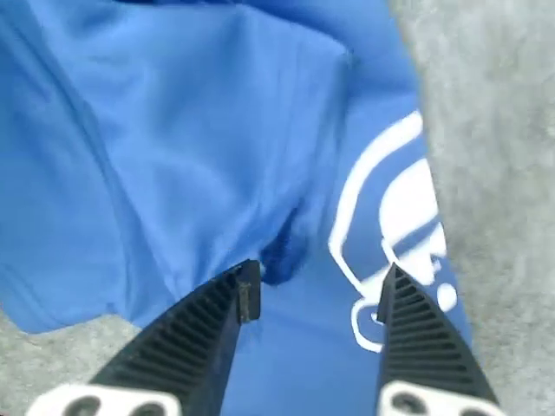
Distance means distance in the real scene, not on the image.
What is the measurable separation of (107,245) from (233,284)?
0.082 m

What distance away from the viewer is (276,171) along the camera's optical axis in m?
0.153

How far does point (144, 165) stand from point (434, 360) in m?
0.120

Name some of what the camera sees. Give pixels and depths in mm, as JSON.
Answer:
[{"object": "blue shirt", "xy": [216, 157], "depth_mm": 152}]

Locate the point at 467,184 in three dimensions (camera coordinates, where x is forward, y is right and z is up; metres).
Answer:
(0.163, 0.076, 0.010)

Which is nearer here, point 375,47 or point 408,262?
point 375,47

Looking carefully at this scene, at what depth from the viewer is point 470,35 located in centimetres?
14.0

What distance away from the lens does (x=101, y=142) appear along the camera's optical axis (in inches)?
6.01

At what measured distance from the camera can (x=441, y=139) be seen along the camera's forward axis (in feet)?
0.509

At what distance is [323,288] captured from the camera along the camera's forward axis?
0.577 feet

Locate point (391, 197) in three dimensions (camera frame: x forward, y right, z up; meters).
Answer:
(0.158, 0.043, 0.005)

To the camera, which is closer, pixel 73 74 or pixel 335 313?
pixel 73 74

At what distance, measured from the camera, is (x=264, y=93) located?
144mm

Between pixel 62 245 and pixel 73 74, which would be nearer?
pixel 73 74

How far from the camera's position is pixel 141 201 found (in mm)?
159

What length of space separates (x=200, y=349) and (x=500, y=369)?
0.184 m

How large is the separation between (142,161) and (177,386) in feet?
0.314

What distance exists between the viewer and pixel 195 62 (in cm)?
14.0
